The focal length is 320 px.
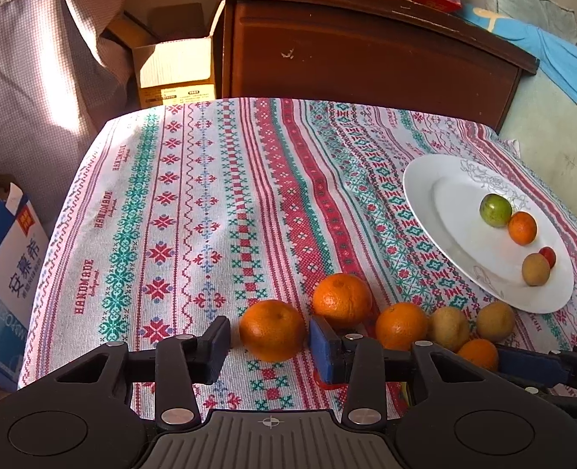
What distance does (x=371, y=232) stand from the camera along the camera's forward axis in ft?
0.77

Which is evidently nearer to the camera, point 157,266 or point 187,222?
point 157,266

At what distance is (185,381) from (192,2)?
789 millimetres

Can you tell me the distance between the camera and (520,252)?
244mm

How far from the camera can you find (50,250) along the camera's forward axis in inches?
7.43

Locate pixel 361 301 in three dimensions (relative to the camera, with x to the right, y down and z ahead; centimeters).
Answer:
(4.0, 3.6, 16.6)

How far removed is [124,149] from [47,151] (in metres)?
0.23

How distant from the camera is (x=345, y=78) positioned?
36.6 cm

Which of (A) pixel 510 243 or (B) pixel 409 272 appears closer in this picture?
(B) pixel 409 272

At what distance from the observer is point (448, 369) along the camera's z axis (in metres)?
0.08

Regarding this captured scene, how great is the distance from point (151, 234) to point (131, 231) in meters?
0.01

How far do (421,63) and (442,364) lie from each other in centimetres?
40.5

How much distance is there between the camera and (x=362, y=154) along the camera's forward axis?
30.7 cm

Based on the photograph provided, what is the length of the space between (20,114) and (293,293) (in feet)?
1.49

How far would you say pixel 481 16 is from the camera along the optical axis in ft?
1.43

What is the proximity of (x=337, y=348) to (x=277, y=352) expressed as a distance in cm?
4.5

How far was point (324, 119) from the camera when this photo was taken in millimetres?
359

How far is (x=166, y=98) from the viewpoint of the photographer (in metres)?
0.47

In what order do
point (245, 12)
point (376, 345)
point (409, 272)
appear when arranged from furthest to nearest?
point (245, 12), point (409, 272), point (376, 345)

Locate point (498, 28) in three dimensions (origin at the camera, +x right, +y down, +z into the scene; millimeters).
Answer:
(392, -383, 402)

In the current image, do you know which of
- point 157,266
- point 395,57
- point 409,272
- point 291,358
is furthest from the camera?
point 395,57

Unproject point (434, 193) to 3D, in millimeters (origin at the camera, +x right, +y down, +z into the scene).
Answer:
(139, -39, 279)

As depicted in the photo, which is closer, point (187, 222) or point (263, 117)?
point (187, 222)
